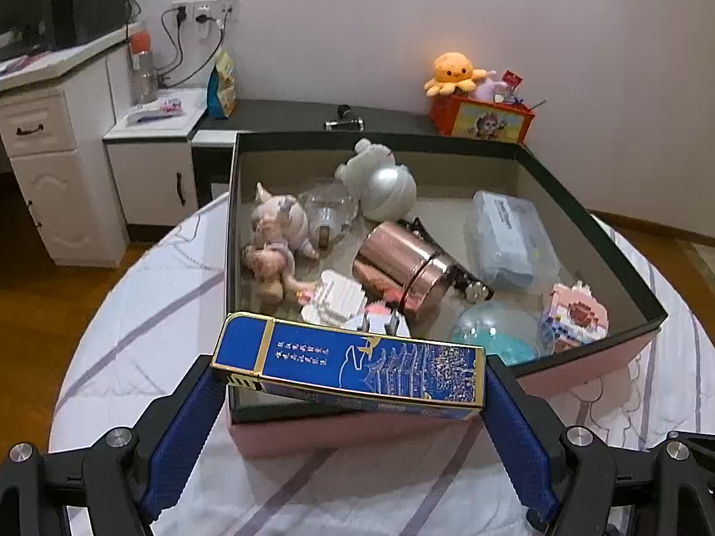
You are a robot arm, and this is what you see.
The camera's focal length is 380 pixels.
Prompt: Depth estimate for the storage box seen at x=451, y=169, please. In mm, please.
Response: Approx. 344 millimetres

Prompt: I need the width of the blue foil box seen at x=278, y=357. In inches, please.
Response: Approx. 0.9 inches

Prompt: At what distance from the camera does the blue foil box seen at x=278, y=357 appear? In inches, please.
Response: Approx. 4.0 inches

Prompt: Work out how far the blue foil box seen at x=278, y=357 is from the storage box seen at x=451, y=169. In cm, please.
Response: Approx. 29.3 centimetres

